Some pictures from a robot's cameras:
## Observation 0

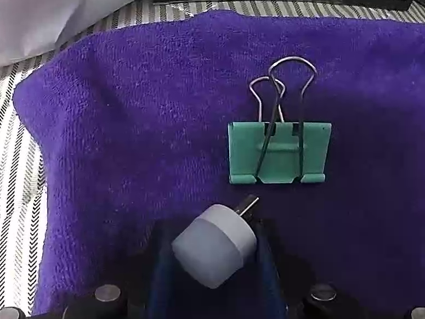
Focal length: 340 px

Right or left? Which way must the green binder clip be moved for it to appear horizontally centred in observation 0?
Left
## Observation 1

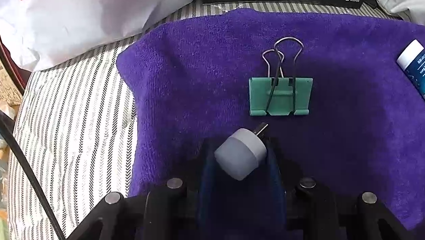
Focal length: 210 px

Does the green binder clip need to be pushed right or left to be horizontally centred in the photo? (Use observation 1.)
Left
